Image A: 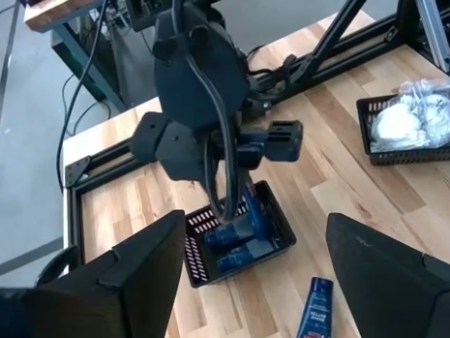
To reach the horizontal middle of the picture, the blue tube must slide left.
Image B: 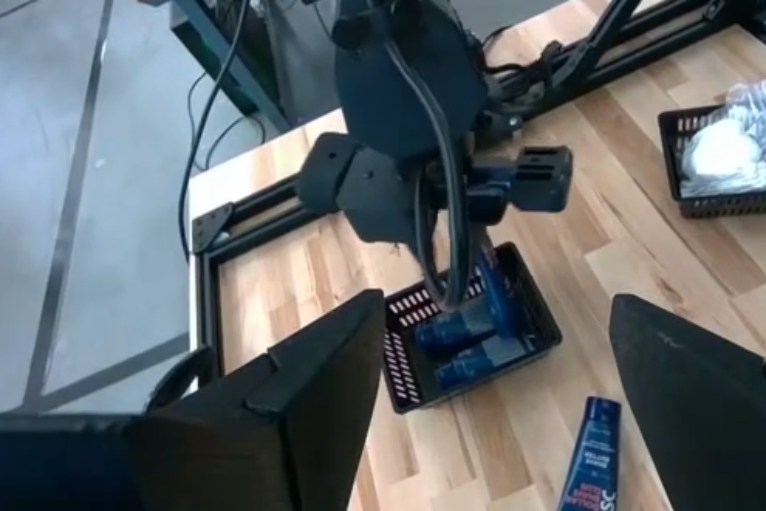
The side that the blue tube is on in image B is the right.
